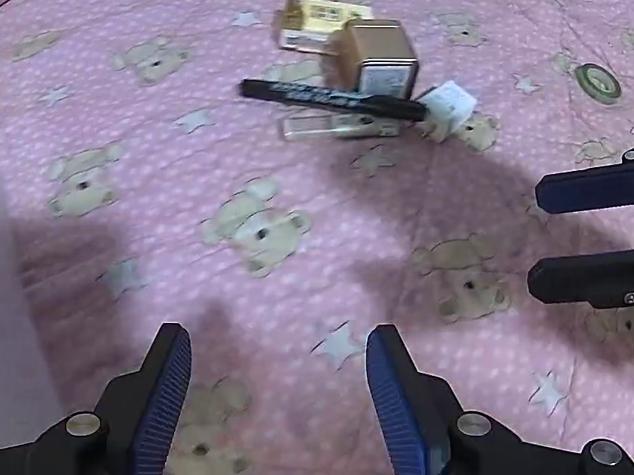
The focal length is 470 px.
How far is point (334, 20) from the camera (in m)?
0.36
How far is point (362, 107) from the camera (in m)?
0.32
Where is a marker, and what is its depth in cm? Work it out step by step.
Position in the image: (291, 93)
Edge pixels: (239, 85), (427, 113)
Size in the image = sqrt((427 - 239)**2 + (113 - 85)**2) = 190 px
Actual size ~ 13.8 cm
Distance = focal length * actual size / size in the image = 470 * 13.8 / 190 = 34.1 cm
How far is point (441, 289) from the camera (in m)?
0.26
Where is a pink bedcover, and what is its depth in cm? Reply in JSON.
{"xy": [156, 196], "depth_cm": 29.1}
